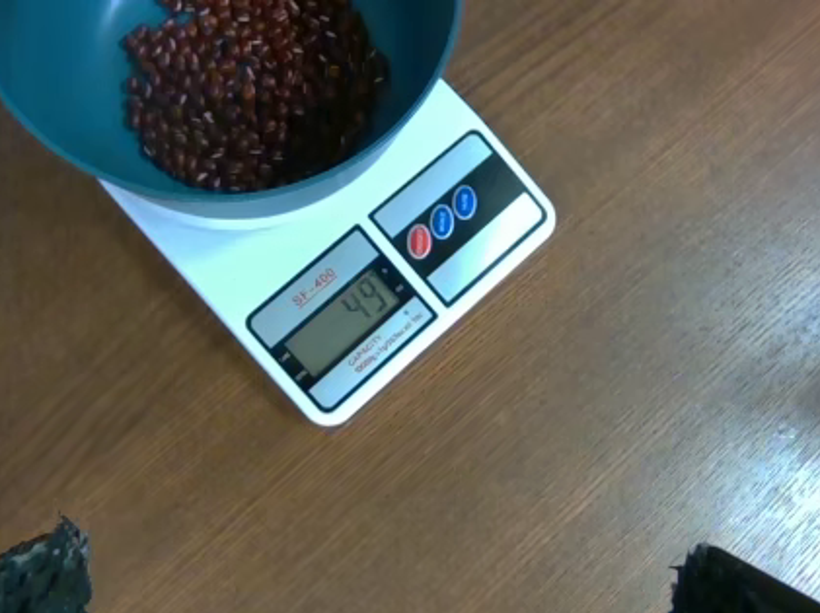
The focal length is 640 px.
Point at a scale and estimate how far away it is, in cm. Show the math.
Location: (337, 288)
Endpoints: (215, 311), (459, 96)
Size in pixels = sqrt((459 - 215)^2 + (311 - 96)^2) = 325 px
Actual size ≈ 15.2 cm
Distance from the camera = focal length * actual size / size in pixels = 640 * 15.2 / 325 = 29.9 cm
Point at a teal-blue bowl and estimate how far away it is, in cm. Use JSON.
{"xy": [51, 57], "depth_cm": 24.2}
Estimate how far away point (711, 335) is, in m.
0.317
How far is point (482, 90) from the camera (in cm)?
32.8
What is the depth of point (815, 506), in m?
0.307
